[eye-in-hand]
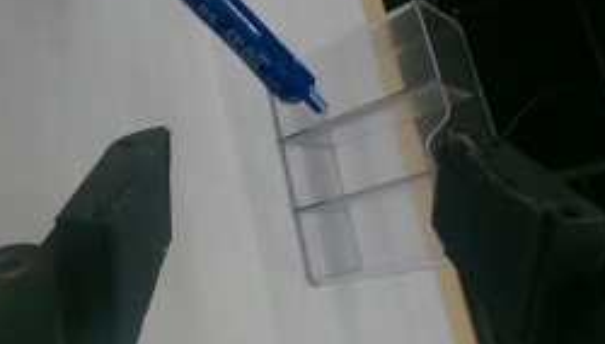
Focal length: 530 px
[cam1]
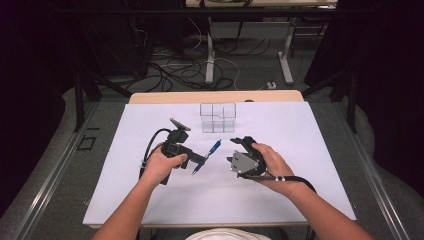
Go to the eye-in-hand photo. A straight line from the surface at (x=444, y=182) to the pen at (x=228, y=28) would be 2.8 inches long.
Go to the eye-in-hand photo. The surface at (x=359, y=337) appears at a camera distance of 12.5 inches.
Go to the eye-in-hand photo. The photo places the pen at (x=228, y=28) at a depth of 5.3 inches.
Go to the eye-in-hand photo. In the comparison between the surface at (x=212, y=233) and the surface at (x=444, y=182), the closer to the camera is the surface at (x=444, y=182).
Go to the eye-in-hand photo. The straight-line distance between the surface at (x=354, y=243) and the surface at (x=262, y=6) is 6.4 inches.
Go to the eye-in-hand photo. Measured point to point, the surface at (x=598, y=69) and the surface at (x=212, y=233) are 40.1 inches apart.
